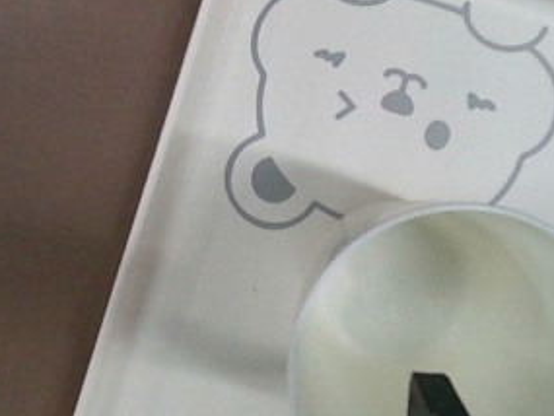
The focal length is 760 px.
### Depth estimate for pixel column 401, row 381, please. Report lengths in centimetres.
~25.3 cm

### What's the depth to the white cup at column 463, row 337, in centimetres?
~25.3 cm

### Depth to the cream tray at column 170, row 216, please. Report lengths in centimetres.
~24.7 cm

